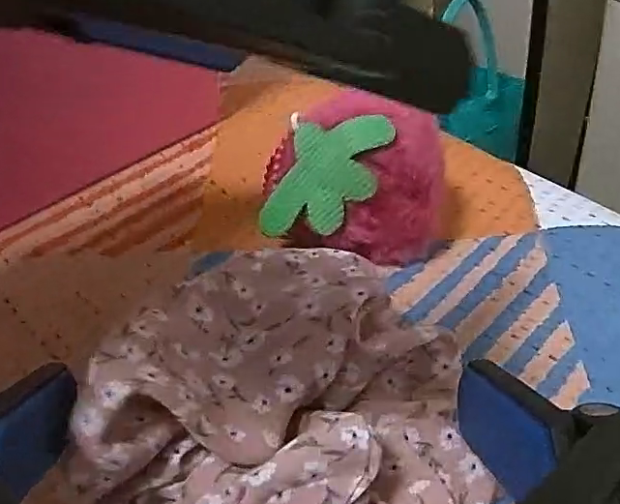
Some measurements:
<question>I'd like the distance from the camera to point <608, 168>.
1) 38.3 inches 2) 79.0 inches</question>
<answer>1</answer>
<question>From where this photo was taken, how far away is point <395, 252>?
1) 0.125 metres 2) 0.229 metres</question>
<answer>2</answer>
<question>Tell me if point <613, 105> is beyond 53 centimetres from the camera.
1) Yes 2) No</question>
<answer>1</answer>
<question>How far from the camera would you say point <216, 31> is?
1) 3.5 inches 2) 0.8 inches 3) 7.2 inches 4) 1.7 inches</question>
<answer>1</answer>
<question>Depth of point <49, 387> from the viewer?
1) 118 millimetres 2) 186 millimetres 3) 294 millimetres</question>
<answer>1</answer>
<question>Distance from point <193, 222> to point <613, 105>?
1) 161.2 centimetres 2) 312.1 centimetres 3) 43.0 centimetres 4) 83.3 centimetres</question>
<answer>4</answer>
